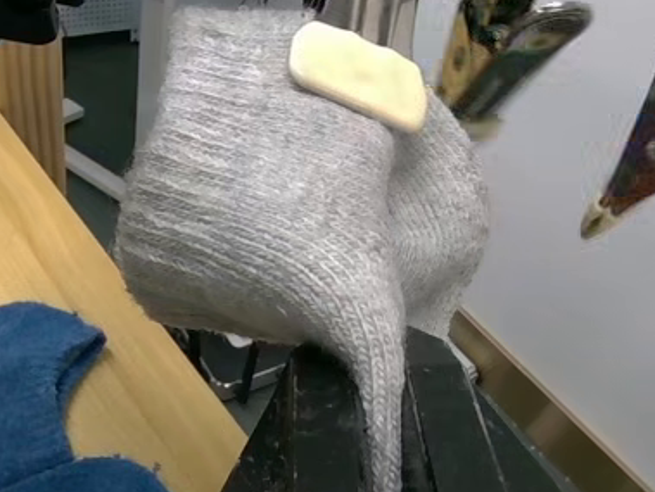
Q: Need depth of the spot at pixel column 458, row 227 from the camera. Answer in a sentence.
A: The distance from the camera to the spot at pixel column 458, row 227 is 11.5 cm.
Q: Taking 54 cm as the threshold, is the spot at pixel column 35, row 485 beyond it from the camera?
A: No
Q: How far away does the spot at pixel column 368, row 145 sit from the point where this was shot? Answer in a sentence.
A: The spot at pixel column 368, row 145 has a depth from the camera of 9.4 cm.
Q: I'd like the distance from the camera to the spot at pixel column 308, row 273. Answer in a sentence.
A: The spot at pixel column 308, row 273 appears at a camera distance of 7.6 cm.
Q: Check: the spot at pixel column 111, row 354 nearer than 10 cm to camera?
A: No
